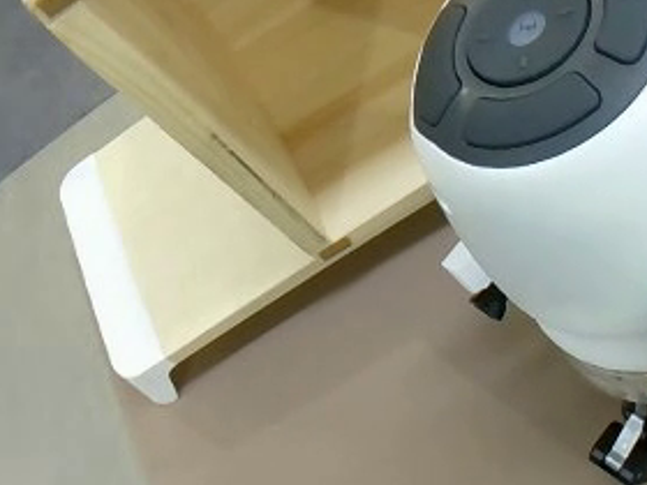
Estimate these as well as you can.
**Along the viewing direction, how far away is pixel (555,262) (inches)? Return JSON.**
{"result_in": 8}

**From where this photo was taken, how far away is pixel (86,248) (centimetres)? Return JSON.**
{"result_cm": 62}

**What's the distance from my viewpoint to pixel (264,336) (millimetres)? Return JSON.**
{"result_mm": 600}

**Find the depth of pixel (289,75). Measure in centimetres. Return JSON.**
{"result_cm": 58}

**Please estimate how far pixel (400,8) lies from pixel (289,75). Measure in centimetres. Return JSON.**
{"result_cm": 9}

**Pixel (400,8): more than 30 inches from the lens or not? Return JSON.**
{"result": false}

